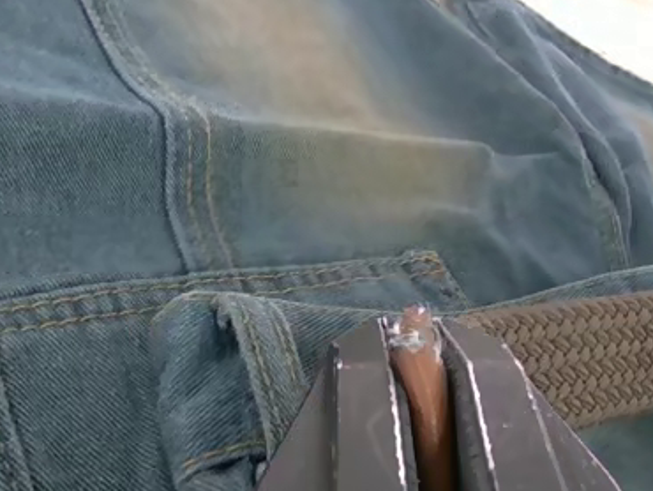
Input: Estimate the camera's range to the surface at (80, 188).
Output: The surface at (80, 188) sits about 183 millimetres away.
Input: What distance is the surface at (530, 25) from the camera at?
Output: Close to 456 millimetres.
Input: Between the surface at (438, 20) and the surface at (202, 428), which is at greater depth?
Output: That's the surface at (438, 20).
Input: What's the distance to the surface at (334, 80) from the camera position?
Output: Approximately 296 millimetres.
